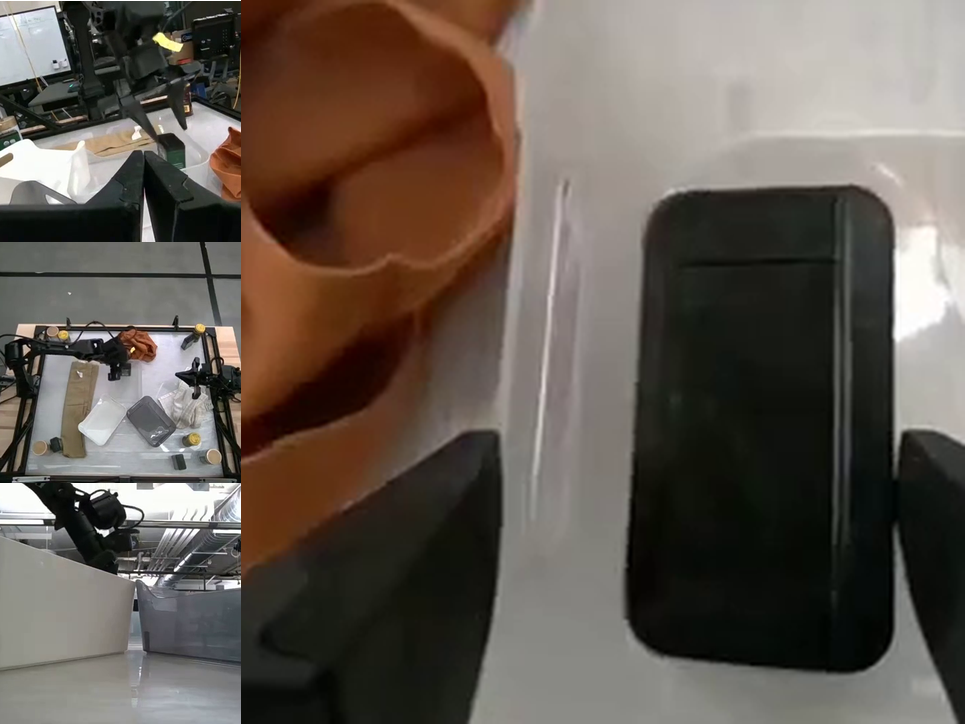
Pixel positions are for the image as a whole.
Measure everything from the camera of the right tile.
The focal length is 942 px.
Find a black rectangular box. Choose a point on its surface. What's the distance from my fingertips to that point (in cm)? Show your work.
Where the fingertips would meet: pixel (710, 479), depth ~ 11.0 cm
Black rectangular box: pixel (761, 424), depth ~ 11.2 cm
Ahead = object depth - fingertip depth = 11.2 - 11.0 = 0.2 cm
Right of the fingertips ~ 0.6 cm
Down from the fingertips ~ -0.6 cm
Distance = sqrt(ahead**2 + right**2 + down**2) = sqrt(0.2**2 + 0.6**2 + (-0.6)**2) = 0.9 cm
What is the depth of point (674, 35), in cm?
22.2
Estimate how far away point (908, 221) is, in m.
0.202
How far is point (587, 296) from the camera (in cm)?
21.0
